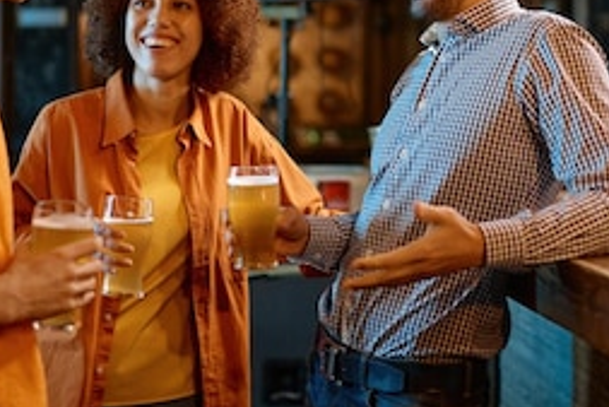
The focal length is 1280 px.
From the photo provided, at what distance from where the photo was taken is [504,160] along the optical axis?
201 cm

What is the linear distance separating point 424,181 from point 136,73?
1.96ft

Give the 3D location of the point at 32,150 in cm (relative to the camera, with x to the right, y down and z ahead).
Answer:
(-49, -10, 229)

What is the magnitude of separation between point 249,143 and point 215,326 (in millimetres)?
378

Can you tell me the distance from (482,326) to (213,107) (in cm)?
65

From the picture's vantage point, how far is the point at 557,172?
196 cm

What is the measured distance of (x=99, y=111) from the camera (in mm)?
2282

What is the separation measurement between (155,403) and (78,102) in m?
0.56

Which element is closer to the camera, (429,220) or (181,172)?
(429,220)

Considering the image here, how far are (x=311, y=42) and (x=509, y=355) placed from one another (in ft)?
27.5

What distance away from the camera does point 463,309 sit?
2.05 metres

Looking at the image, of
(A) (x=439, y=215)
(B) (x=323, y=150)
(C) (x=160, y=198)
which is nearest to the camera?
(A) (x=439, y=215)

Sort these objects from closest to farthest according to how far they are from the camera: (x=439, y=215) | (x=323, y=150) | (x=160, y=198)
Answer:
(x=439, y=215) < (x=160, y=198) < (x=323, y=150)

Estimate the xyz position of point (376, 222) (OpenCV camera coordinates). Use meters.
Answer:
(0.12, 0.03, 2.14)

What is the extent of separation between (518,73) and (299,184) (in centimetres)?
58

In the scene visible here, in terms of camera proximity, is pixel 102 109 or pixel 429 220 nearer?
pixel 429 220

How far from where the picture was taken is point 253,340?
4519 millimetres

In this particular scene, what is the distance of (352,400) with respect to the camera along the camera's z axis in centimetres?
210

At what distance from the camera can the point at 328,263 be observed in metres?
2.24

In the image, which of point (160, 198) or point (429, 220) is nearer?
point (429, 220)

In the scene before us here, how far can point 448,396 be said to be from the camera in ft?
6.69

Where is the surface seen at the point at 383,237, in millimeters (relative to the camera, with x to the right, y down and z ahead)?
(131, 55, 2121)

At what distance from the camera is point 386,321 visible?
2.07 metres
